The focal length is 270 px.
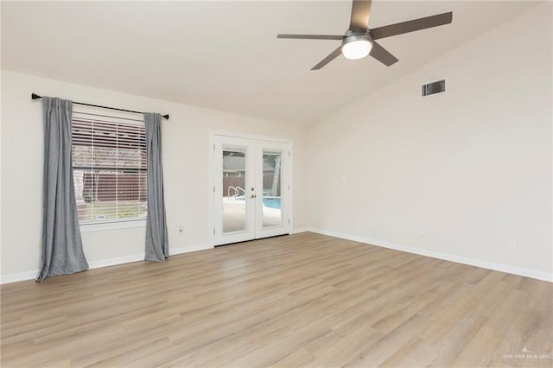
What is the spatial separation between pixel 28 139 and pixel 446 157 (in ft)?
19.4

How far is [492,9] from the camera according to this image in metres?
3.45

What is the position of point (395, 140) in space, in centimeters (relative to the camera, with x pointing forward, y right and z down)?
(497, 218, -80)

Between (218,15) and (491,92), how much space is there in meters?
3.86

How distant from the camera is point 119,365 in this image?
1.84m

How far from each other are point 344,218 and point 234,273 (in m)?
3.04

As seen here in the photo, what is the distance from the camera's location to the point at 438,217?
442cm

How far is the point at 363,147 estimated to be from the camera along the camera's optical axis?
18.1 ft

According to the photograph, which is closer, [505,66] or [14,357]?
[14,357]

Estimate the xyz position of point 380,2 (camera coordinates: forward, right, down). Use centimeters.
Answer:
(308, 118, -207)

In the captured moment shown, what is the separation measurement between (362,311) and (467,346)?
32.8 inches

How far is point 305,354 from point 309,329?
0.33 meters

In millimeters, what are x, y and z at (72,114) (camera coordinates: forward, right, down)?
(3670, -2771, -943)

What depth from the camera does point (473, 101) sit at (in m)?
4.03

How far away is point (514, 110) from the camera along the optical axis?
145 inches

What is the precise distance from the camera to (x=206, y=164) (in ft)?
16.2

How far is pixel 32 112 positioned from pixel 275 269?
3757 mm

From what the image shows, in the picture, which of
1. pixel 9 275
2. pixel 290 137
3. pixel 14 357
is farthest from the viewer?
pixel 290 137

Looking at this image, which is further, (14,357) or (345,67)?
(345,67)

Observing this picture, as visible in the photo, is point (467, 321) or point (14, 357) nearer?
point (14, 357)

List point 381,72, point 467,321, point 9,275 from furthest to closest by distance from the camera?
point 381,72
point 9,275
point 467,321

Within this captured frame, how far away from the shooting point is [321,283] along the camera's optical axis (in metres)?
3.29

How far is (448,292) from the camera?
3.06 metres
